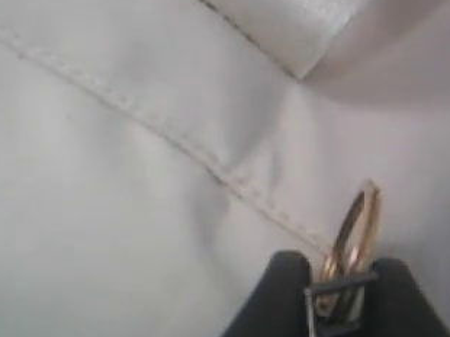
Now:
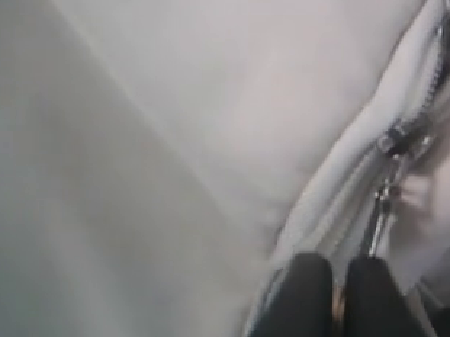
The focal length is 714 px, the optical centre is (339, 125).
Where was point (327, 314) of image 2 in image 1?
on the gripper
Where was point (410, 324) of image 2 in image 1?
on the gripper
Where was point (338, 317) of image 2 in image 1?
on the gripper
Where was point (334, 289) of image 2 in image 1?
on the gripper
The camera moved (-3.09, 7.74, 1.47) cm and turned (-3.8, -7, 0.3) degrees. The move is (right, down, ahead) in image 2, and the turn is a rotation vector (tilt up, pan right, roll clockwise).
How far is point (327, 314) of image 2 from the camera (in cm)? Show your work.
In image 1: it moves with the camera, so can't triangulate
Depth ≈ 9.7 cm
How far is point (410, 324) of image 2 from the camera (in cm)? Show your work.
In image 1: it moves with the camera, so can't triangulate
Depth ≈ 9.4 cm
